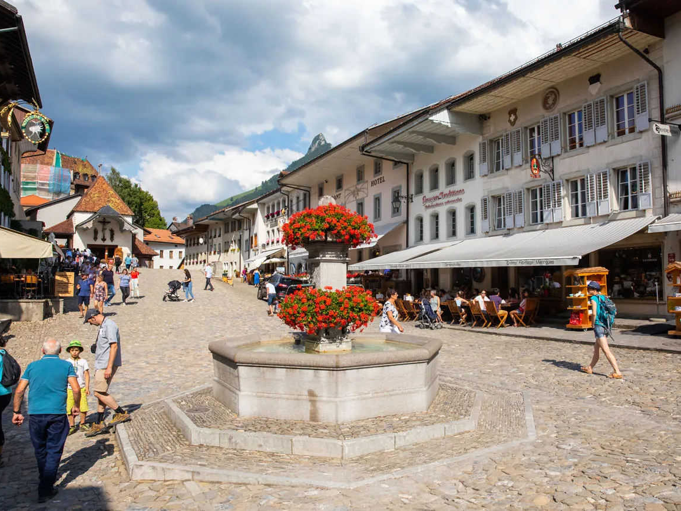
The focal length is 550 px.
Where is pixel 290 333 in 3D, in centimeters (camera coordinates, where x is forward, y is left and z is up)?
(1036, 94, -146)

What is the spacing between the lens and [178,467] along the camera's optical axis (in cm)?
530

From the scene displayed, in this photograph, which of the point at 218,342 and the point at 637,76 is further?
the point at 637,76

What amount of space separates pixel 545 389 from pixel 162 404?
600cm

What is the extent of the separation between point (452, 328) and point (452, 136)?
1061cm

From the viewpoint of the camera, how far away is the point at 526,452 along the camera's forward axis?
568 cm

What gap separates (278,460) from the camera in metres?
5.64

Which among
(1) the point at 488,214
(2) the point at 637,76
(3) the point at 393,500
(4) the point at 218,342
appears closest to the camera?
(3) the point at 393,500

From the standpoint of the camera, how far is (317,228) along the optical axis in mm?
8483

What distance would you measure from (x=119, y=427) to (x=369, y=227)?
15.0 ft

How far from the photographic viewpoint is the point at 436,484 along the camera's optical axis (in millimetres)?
4922

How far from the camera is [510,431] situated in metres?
6.49

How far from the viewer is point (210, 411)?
712 cm

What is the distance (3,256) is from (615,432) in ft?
46.0

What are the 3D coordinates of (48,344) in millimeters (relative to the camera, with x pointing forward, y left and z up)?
(5494, 2849, -867)

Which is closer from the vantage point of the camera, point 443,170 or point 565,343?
point 565,343

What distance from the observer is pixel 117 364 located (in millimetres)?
7416

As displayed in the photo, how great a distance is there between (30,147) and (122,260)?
1413 cm

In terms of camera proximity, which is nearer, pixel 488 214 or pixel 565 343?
pixel 565 343

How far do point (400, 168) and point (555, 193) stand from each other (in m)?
11.3

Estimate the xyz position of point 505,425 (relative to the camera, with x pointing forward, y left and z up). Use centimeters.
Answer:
(674, -203, -209)

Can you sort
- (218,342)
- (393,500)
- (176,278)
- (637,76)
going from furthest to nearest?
(176,278) → (637,76) → (218,342) → (393,500)

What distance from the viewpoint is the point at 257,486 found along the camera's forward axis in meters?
5.01
